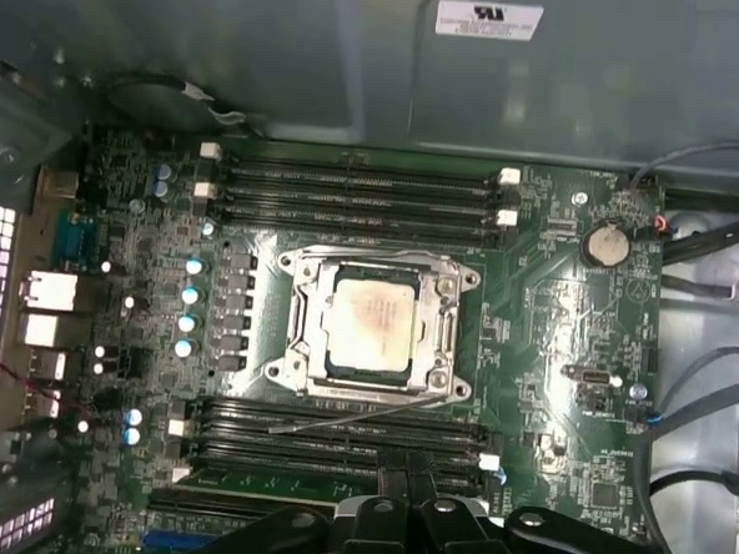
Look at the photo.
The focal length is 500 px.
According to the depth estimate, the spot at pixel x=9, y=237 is 22 cm from the camera.
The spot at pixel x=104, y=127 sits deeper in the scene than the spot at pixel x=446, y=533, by 17 cm.
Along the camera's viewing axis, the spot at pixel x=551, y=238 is 25 cm out.
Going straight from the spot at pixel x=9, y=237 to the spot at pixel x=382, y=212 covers 17 cm.
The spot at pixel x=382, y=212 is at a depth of 25 cm.
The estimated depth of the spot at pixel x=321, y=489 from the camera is 24 cm.
